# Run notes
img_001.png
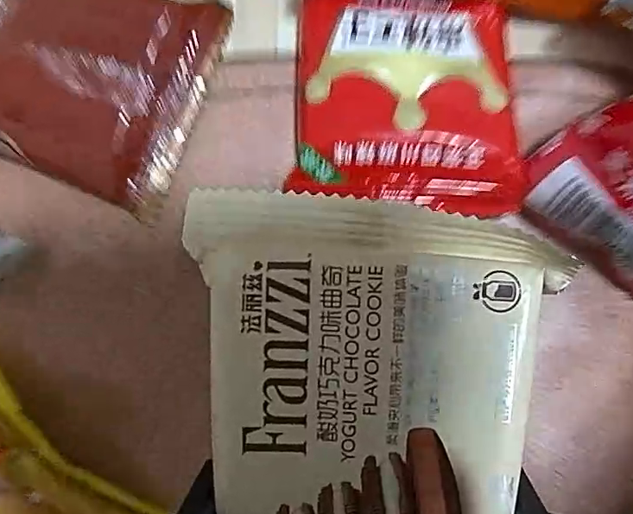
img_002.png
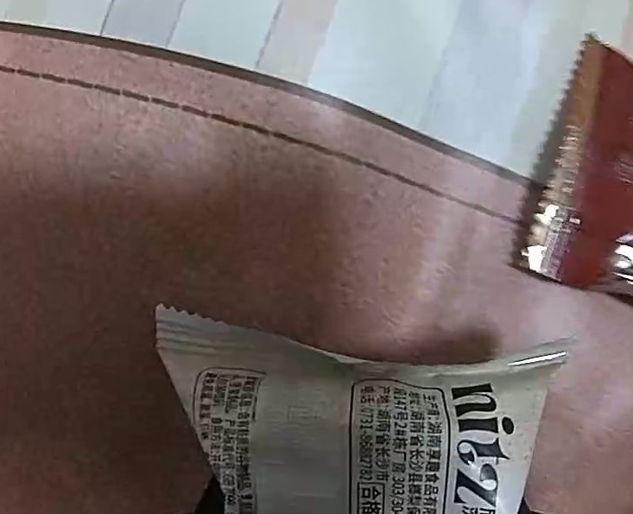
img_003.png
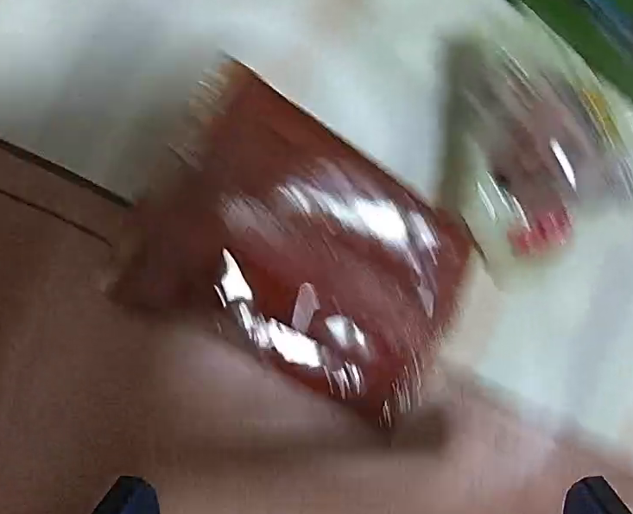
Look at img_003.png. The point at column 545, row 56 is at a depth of 5.1 inches.
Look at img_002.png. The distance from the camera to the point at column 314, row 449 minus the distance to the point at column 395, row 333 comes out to -1.6 inches.
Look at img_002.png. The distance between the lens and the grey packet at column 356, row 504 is 3.2 inches.
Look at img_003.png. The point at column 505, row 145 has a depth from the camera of 5.4 inches.
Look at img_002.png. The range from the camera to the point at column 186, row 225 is 4.9 inches.
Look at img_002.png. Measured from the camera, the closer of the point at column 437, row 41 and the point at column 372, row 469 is the point at column 372, row 469.
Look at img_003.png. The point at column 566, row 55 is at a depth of 5.2 inches.
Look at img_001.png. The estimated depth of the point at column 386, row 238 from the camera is 3.8 inches.
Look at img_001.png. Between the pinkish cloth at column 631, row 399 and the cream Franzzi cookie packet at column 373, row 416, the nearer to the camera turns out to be the cream Franzzi cookie packet.
